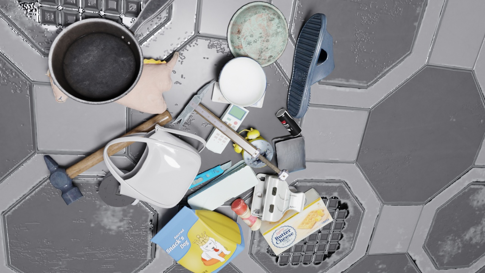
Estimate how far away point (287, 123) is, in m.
0.93
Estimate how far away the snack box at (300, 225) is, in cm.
105.4
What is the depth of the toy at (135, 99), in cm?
78.6
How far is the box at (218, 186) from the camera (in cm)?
96.0
